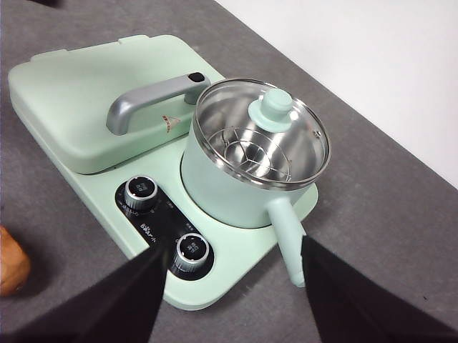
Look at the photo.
I need the distance from the fingertips to the chrome handle located at (154,100). Reply in plain English. Answer: Estimated at 27.4 cm.
